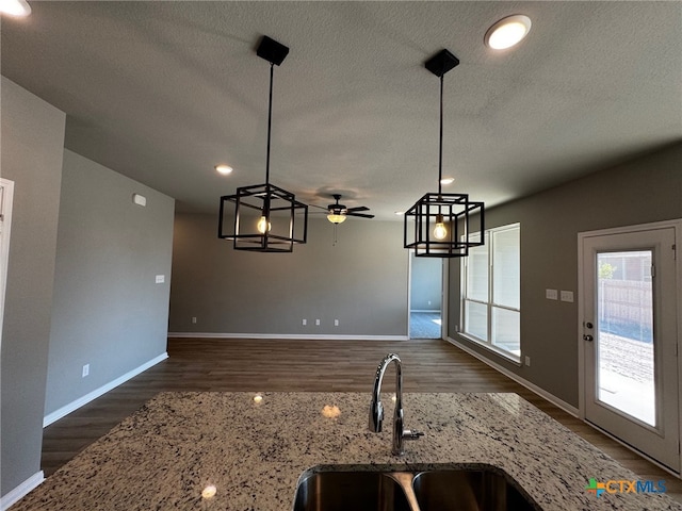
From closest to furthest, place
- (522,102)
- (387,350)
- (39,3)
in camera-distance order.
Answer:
(39,3) < (522,102) < (387,350)

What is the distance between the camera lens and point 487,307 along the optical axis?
5.25 metres

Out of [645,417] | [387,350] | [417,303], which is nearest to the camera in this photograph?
[645,417]

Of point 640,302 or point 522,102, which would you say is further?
point 640,302

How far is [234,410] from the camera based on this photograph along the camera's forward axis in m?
1.38

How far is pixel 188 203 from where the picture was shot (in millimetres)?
5266

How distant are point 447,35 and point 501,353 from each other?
15.2ft

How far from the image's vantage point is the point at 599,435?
284 cm

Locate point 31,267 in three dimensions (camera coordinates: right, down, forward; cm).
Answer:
(-202, 8, 192)

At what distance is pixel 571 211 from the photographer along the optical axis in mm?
3391

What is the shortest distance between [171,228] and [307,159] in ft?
10.3

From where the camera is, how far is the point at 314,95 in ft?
6.07

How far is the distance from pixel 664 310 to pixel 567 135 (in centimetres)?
165

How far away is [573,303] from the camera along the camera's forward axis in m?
3.34

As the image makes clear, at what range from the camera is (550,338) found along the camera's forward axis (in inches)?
145

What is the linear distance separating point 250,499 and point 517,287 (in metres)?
4.73

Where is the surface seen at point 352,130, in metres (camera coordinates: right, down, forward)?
(0.09, -0.98, 2.31)

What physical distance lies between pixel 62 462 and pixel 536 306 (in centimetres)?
517

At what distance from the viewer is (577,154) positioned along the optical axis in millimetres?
2656

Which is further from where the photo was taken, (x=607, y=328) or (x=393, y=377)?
(x=393, y=377)

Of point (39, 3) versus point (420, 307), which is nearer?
point (39, 3)

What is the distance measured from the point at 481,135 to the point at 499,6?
1235 mm

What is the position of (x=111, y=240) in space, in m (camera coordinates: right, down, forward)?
(-2.75, -0.19, 3.53)
